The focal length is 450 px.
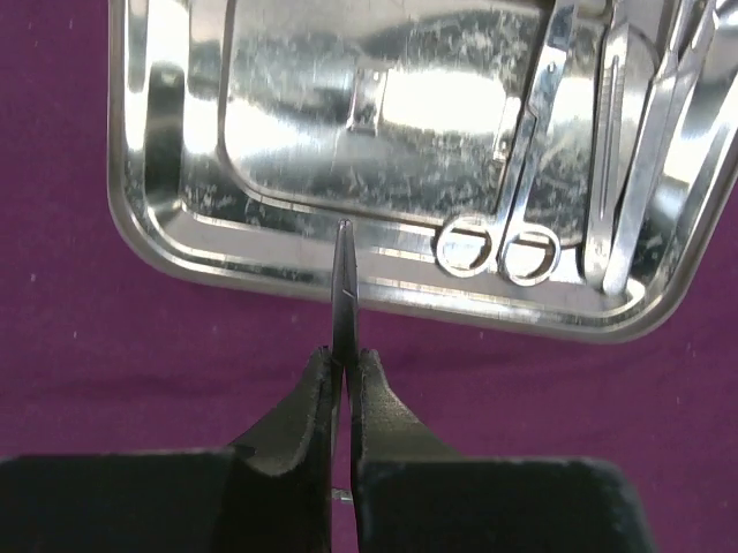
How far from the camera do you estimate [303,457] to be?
0.218 ft

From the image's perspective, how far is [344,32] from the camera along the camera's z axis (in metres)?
0.168

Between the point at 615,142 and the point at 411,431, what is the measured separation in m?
0.159

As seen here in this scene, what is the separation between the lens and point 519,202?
0.622 feet

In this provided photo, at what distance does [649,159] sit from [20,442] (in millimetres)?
319

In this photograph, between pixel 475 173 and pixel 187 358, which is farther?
pixel 187 358

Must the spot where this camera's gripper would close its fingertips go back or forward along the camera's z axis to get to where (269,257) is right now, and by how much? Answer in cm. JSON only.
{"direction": "forward", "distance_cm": 4.5}

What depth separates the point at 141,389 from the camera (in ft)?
0.698

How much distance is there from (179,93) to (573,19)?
153 mm

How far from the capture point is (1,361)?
8.09 inches

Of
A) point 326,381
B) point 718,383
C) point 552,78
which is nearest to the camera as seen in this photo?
point 326,381

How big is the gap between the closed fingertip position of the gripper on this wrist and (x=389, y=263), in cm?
5.9

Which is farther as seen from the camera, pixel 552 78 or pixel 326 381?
pixel 552 78

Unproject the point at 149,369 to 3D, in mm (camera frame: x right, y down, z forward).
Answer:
(-107, 42, 209)

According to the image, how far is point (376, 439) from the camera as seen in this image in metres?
0.077

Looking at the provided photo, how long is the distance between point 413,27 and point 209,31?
0.251 ft

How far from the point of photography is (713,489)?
24.8 centimetres

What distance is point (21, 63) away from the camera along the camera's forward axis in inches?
6.59

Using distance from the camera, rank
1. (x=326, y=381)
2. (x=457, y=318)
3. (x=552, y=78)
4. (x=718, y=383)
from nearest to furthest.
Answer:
(x=326, y=381) → (x=552, y=78) → (x=457, y=318) → (x=718, y=383)

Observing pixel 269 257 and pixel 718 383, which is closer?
pixel 269 257

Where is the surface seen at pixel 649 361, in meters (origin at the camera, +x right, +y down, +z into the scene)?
(0.135, 0.040, 0.220)

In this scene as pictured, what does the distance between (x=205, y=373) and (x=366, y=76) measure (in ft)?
0.491

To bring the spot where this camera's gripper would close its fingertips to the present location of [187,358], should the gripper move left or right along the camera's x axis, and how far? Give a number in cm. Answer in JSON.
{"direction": "left", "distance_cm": 8.0}

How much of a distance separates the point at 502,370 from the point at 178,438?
0.163 m

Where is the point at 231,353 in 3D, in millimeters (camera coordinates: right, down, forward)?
(-67, 34, 208)

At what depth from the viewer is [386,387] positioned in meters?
0.108

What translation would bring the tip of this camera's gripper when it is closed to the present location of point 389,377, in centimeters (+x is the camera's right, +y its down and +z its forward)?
(1.4, 2.2, 6.7)
